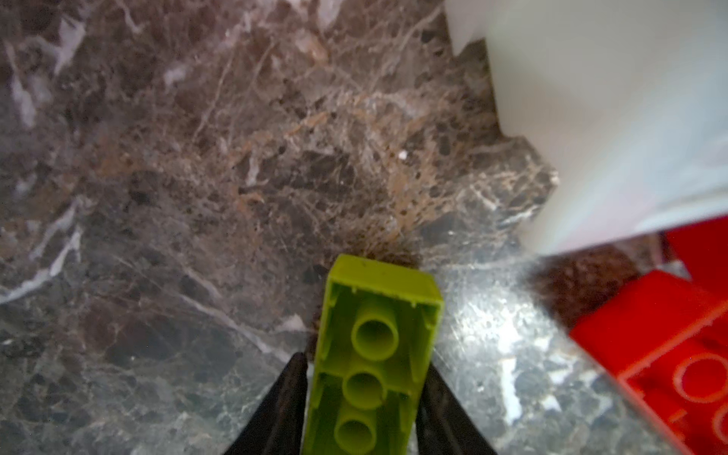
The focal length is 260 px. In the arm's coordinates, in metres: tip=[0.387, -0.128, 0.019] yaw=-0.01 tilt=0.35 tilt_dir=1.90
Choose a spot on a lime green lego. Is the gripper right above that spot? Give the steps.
Lime green lego: pixel (350, 387)
Spot straight below the gripper: (354, 367)
Offset right in the picture ≈ 0.000 m
Offset up in the picture ≈ 0.003 m
Picture right, in the arm's axes = (cos(yaw), sin(yaw)) = (cos(-0.01), sin(-0.01)) = (1.000, -0.010)
Picture up, in the arm's axes = (-sin(yaw), cos(yaw)) = (0.010, 1.000)
Move = offset right * picture right + offset up * picture up = 0.000 * (1.000, -0.010) + 0.003 * (0.010, 1.000) = (0.000, 0.003) m
Goal = tip + move = (0.387, -0.128) + (0.000, 0.003) = (0.387, -0.125) m
Length of the move = sqrt(0.000^2 + 0.003^2) = 0.003 m
Lined up (within 0.02 m)? 0.003 < 0.02, so yes
